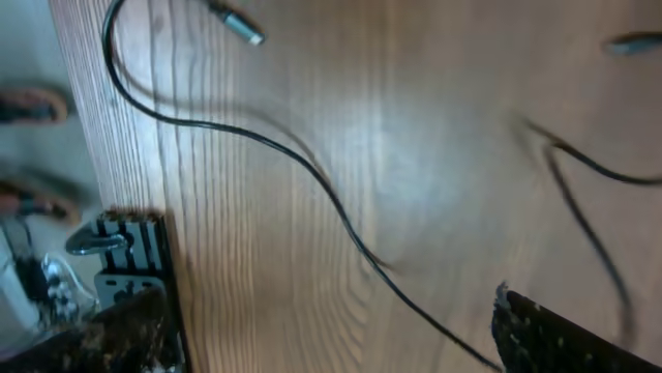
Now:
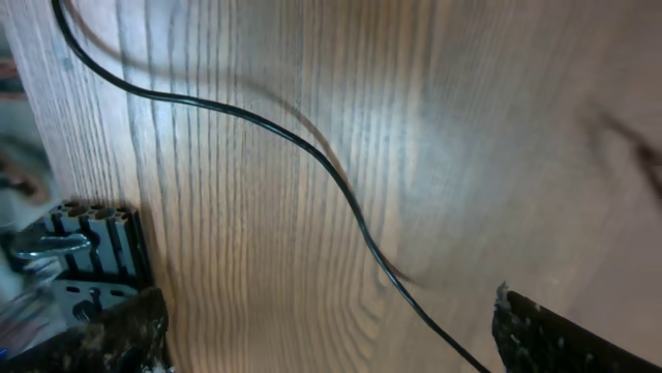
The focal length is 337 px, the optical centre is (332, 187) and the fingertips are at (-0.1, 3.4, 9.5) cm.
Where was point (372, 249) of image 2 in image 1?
[355, 240]
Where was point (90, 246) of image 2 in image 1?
[126, 244]
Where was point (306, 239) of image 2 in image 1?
[300, 233]
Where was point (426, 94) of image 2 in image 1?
[386, 112]
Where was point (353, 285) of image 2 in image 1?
[341, 272]
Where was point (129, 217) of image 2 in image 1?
[157, 220]
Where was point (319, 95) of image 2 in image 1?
[304, 117]
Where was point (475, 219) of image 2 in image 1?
[438, 211]
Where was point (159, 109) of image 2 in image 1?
[181, 132]
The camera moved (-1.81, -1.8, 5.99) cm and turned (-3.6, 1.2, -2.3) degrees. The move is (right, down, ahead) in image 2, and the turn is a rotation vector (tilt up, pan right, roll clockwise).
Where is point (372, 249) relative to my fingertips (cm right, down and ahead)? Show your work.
In image 1: (355, 240)
Lens distortion: small
Corrected for the turn = (355, 240) rotated by (3.6, -1.2, 2.3) degrees = (346, 219)
Shift in y = 219 - 249 = -30 px
Pixels from centre = 219 - 187 = 32 px
Depth = (focal length * move down - pixels from centre * move ahead) / shift = (337 * (-1.8) - 32 * 5.99) / (-30) = (-606.6 - 191.68) / (-30) = -798.28 / (-30) = 26.6 cm
Right of the camera = (x - centre x) * depth / focal length = (372 - 332) * 26.6 / 337 = 3.2 cm
Down from the camera = (y - centre y) * depth / focal length = (249 - 187) * 26.6 / 337 = 4.9 cm
Offset = (right, down, depth) - fingertips = (3.2, 4.9, 26.6) - (-0.1, 3.4, 9.5) = (3.3, 1.5, 17.1) cm
Between the fingers? no
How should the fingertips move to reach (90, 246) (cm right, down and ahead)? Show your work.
In image 1: (126, 244)
Lens distortion: small
Corrected for the turn = (126, 244) rotated by (3.6, -1.2, 2.3) degrees = (116, 215)
Shift in y = 215 - 246 = -31 px
Pixels from centre = 215 - 187 = 28 px
Depth = (focal length * move down - pixels from centre * move ahead) / shift = (337 * (-1.8) - 28 * 5.99) / (-31) = (-606.6 - 167.72) / (-31) = -774.32 / (-31) = 25.0 cm
Right of the camera = (x - centre x) * depth / focal length = (90 - 332) * 25.0 / 337 = -18.0 cm
Down from the camera = (y - centre y) * depth / focal length = (246 - 187) * 25.0 / 337 = 4.4 cm
Offset = (right, down, depth) - fingertips = (-18.0, 4.4, 25.0) - (-0.1, 3.4, 9.5) = (-17.9, 1.0, 15.5) cm
Between the fingers? no
